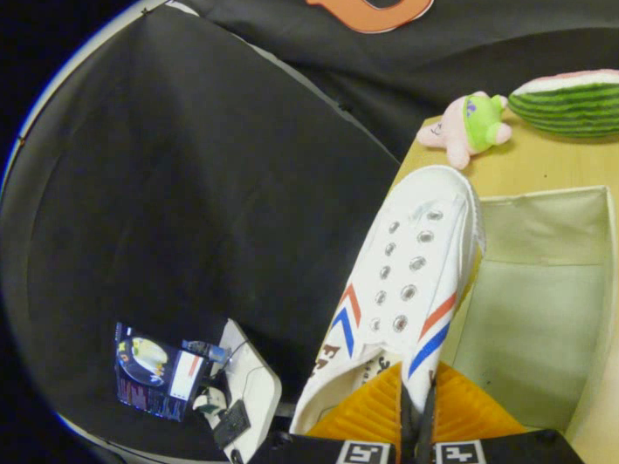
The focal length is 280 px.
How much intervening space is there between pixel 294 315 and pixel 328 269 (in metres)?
0.27

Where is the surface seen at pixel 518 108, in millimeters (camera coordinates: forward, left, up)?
(371, -355, 285)

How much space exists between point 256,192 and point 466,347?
797 millimetres

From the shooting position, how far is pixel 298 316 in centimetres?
112.0

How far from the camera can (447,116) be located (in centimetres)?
50.4

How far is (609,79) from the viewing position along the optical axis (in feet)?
0.55

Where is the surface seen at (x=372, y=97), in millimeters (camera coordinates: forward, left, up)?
(769, -153, 482)

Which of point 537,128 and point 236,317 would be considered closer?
point 537,128

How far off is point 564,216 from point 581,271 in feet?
0.39

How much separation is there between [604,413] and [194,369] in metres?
1.14

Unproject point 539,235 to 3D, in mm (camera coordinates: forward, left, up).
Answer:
(235, -249, 0)

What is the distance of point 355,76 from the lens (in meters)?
0.72

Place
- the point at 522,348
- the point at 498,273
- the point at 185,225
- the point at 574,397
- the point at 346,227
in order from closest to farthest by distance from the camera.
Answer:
the point at 574,397, the point at 522,348, the point at 498,273, the point at 185,225, the point at 346,227

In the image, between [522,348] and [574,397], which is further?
[522,348]

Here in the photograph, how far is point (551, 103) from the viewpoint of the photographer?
11.13 inches

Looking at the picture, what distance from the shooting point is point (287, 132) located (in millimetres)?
875

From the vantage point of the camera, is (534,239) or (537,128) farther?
(537,128)

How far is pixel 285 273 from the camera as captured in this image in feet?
3.43

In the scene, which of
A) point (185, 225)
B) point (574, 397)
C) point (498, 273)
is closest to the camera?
point (574, 397)

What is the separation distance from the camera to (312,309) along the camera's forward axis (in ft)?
3.71

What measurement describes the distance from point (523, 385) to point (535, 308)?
119 mm

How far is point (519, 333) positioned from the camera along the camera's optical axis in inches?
9.99

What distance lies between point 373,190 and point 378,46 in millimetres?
604
